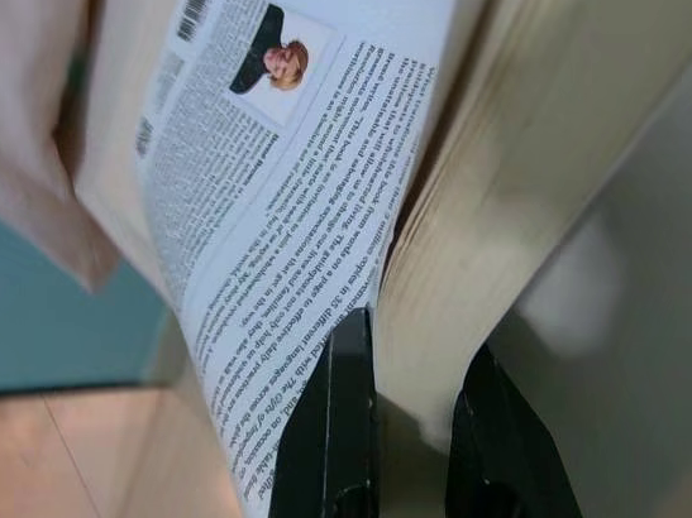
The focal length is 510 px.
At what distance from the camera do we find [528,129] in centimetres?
6.2

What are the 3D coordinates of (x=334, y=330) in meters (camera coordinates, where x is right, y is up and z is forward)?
(-0.002, -0.011, 0.077)

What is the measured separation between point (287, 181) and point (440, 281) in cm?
7.1

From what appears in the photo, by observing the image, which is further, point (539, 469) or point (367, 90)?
point (367, 90)

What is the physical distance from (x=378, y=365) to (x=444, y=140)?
0.110ft

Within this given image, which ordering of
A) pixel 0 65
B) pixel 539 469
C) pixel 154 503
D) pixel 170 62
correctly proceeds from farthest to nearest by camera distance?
pixel 154 503 → pixel 0 65 → pixel 170 62 → pixel 539 469

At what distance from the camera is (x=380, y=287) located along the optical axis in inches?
3.07

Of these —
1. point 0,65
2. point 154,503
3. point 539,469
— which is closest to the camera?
point 539,469

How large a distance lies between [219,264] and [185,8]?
123 millimetres

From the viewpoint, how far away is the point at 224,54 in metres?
0.17

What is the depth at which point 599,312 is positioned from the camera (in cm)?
9.1

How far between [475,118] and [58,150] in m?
0.42

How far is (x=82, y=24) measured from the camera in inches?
14.02

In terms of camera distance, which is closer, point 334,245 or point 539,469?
point 539,469

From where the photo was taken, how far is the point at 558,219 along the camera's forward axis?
6.4cm

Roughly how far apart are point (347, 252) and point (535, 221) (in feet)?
0.18

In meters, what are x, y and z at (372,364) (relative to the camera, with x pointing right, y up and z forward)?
(0.004, -0.015, 0.073)

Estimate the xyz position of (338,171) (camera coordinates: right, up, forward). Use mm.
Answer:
(-2, 21, 123)

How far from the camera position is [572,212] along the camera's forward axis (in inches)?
2.52

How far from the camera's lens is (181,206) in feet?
0.55

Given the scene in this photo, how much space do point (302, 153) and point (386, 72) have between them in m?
0.03

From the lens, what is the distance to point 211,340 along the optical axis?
129 millimetres
